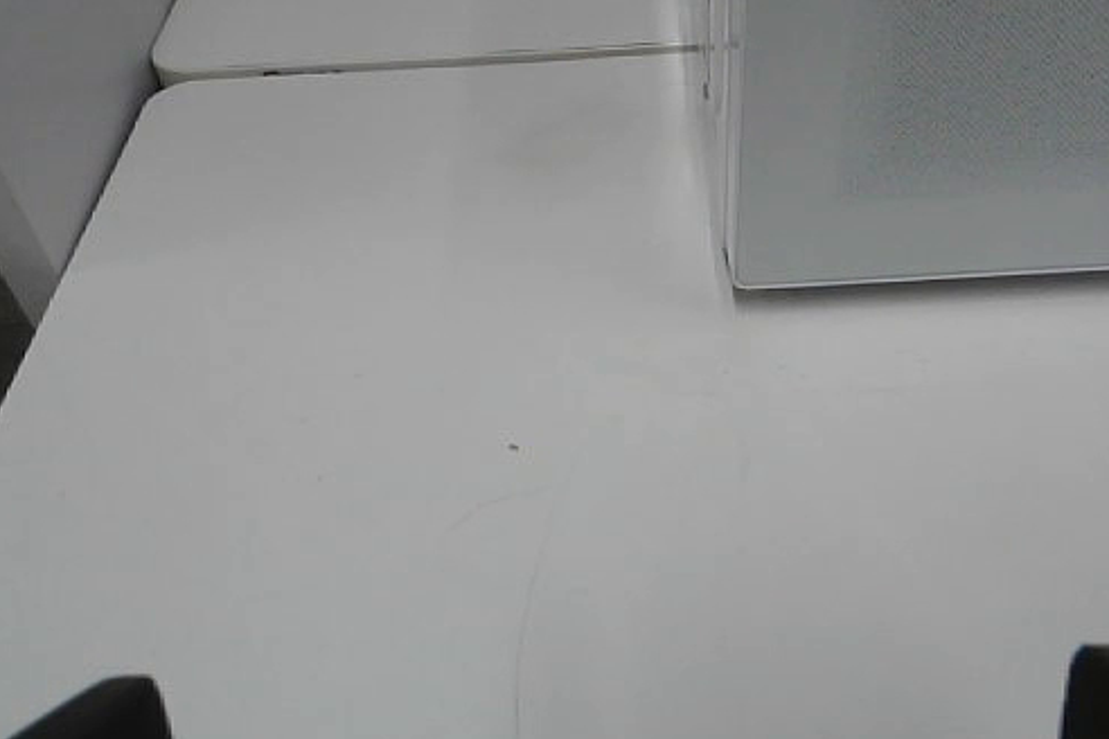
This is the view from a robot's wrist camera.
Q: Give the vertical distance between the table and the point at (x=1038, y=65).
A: roughly 121 mm
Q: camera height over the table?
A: roughly 361 mm
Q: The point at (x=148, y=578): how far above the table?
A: roughly 0 mm
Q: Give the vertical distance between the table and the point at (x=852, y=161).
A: roughly 85 mm
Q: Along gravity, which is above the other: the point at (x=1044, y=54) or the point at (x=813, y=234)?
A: the point at (x=1044, y=54)
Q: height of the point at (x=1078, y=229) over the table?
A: roughly 38 mm
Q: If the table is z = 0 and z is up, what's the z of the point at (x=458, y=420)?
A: roughly 0 mm
